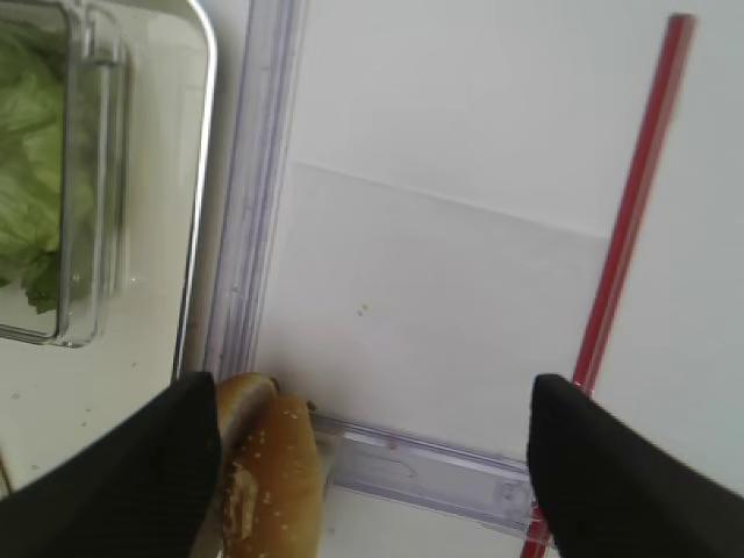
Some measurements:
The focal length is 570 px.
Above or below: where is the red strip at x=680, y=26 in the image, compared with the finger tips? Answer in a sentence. In the image, the red strip at x=680, y=26 is above the finger tips.
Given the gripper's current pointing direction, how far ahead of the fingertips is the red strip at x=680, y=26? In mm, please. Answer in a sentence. The gripper's remaining advance to be level with the red strip at x=680, y=26 is 157 mm.
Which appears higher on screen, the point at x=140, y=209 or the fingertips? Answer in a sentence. In the 2D image, the point at x=140, y=209 appears higher than the fingertips.
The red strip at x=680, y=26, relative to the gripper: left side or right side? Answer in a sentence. Relative to the gripper, the red strip at x=680, y=26 is on the right.
